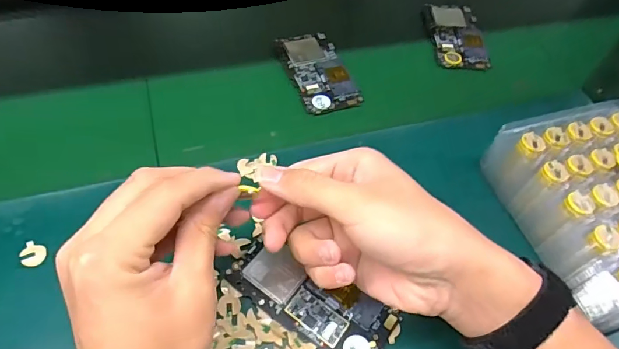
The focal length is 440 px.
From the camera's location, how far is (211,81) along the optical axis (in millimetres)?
486

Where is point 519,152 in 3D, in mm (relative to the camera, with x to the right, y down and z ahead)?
(179, -19, 375)

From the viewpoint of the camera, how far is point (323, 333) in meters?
0.319

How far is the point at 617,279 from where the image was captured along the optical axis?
31.4 cm

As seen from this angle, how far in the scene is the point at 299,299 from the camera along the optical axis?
33.2 centimetres

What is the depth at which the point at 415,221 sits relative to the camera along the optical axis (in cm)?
24.0

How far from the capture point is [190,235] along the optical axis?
240mm

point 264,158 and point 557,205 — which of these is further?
point 264,158

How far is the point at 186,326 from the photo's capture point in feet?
0.715

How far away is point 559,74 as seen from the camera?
1.740ft

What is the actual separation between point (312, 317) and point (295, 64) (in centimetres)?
29.1

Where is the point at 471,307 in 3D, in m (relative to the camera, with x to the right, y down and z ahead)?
(0.091, 0.074, 0.246)

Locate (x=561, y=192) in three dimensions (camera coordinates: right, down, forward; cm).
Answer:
(19.9, 1.4, 34.8)

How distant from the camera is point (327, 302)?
1.089 feet

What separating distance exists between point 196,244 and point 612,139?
0.369 metres

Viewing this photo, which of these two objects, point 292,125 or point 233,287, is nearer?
point 233,287

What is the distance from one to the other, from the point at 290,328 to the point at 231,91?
26.6cm

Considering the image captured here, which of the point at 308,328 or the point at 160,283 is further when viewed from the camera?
the point at 308,328

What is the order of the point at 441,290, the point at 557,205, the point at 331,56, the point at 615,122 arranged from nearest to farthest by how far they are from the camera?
the point at 441,290, the point at 557,205, the point at 615,122, the point at 331,56

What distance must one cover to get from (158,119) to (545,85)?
1.459 feet

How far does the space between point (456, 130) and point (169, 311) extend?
1.105 ft

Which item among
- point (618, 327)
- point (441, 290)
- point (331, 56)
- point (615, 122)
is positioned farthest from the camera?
point (331, 56)

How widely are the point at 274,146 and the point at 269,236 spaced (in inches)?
7.02
